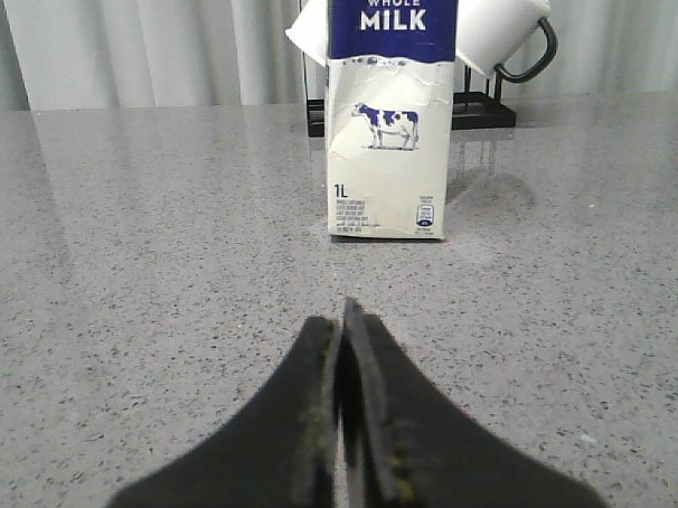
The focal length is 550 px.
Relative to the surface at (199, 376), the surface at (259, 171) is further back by 24.6 centimetres.
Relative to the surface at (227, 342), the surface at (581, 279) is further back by 4.2 centimetres.
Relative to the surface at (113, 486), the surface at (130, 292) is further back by 11.4 centimetres.
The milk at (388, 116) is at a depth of 31.0 centimetres.
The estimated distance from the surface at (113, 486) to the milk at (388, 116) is 22.2 centimetres.
